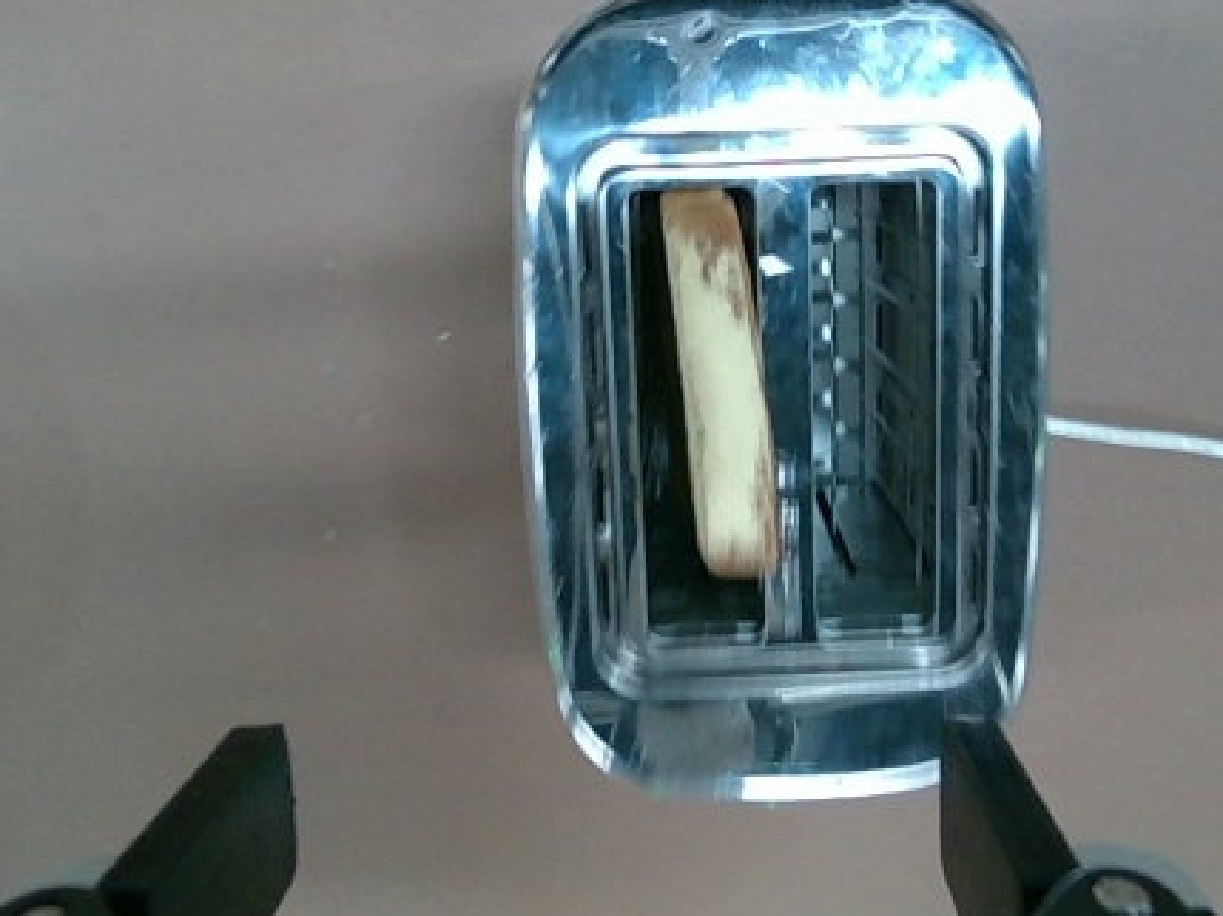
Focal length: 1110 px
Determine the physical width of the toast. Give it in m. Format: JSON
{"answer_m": 0.022}

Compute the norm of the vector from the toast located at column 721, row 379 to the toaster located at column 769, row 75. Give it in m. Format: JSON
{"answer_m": 0.085}

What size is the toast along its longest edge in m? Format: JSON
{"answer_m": 0.109}

